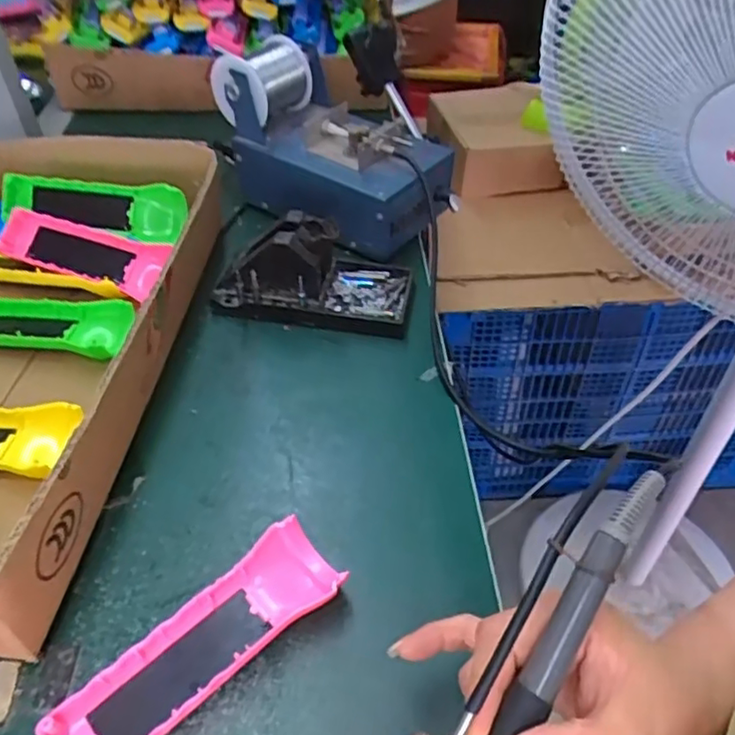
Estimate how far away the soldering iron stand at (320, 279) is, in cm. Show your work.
Edge pixels: (219, 280), (410, 307)
Real size ~ 15.6 cm
Size in the image = sqrt((410 - 219)**2 + (307 - 280)**2) = 193 px
Focal length ~ 630 px
Distance from the camera = focal length * real size / size in the image = 630 * 15.6 / 193 = 50.9 cm
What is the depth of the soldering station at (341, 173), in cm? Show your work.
Edge pixels: (211, 71), (425, 227)
Real size ~ 24.6 cm
Size in the image = sqrt((425 - 211)**2 + (227 - 71)**2) = 265 px
Distance from the camera = focal length * real size / size in the image = 630 * 24.6 / 265 = 58.5 cm
